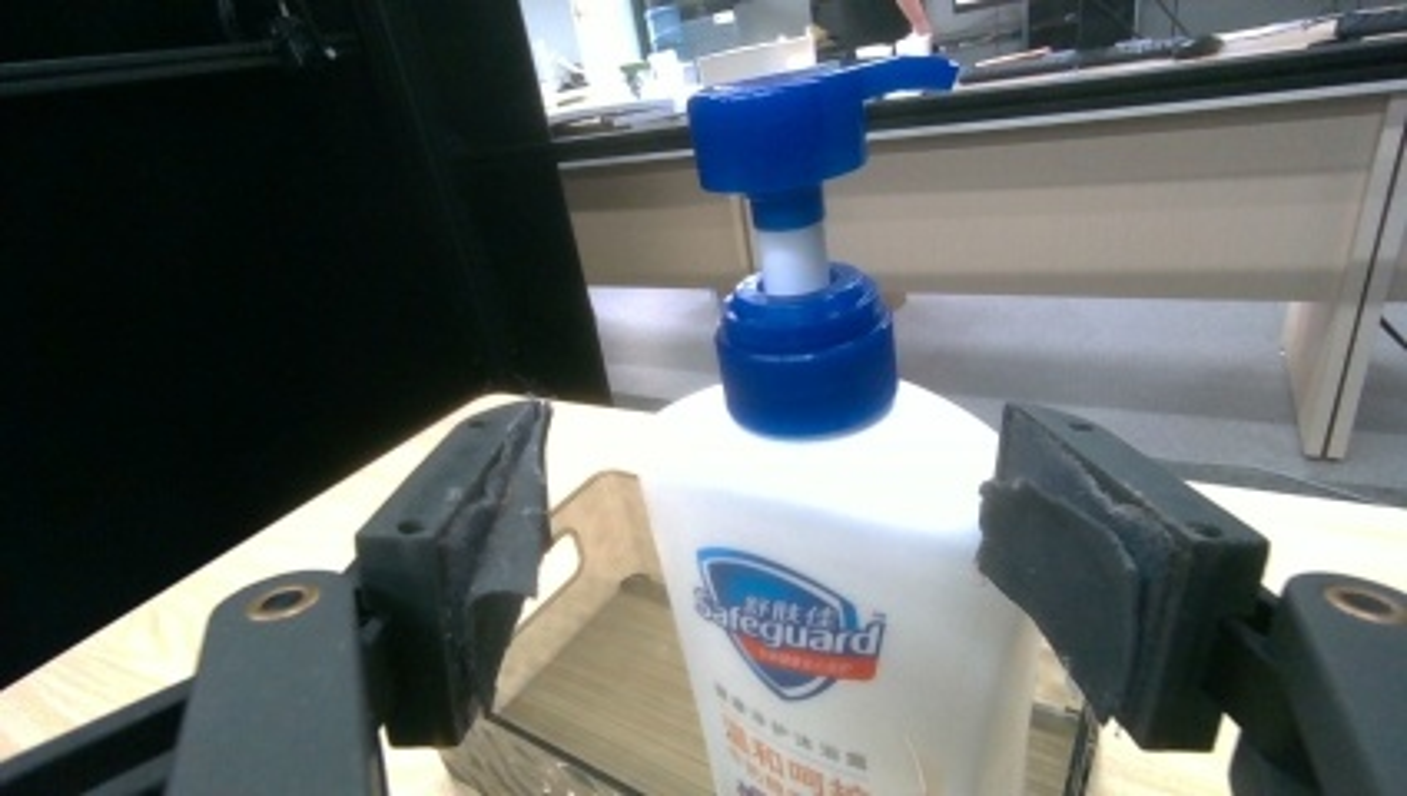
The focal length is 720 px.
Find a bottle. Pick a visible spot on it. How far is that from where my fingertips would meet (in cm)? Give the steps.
Where the fingertips would meet: at (759, 439), depth ≈ 11.2 cm
Bottle: at (861, 651), depth ≈ 14.7 cm
Ahead = object depth − fingertip depth = 14.7 − 11.2 = 3.5 cm
Right of the fingertips ≈ 2.3 cm
Down from the fingertips ≈ 4.5 cm
Distance = √(ahead² + right² + down²) = √(3.5² + 2.3² + 4.5²) = 6.1 cm
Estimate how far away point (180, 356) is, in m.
1.205
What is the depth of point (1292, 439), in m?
1.470
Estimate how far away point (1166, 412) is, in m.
1.635
